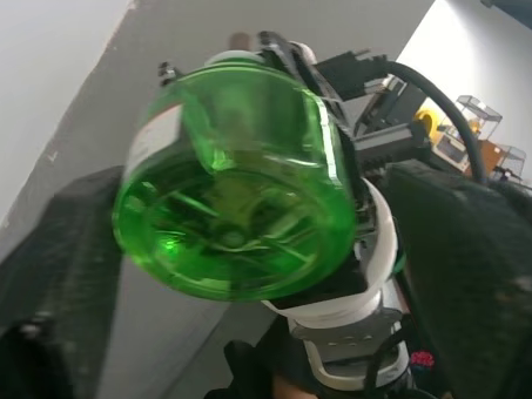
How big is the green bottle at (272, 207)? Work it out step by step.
Physical size ≈ 4.9 cm
Edge pixels: (142, 126), (346, 254)
Size in the image = √((346 - 142)² + (254 - 126)²) = 241 px
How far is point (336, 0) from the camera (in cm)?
67.6
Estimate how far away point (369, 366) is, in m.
0.259
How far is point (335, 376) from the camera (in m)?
0.272
